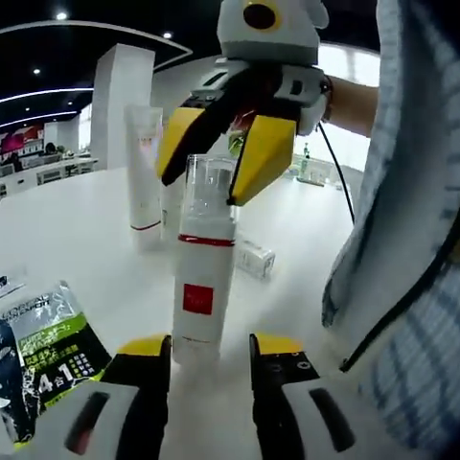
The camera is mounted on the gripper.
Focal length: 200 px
### Is the small white bottle at (207,239) more than 6.1 centimetres wide, edge to edge? Answer yes or no.
no

